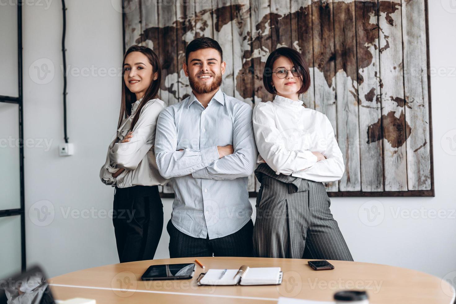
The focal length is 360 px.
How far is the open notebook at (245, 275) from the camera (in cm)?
123.2
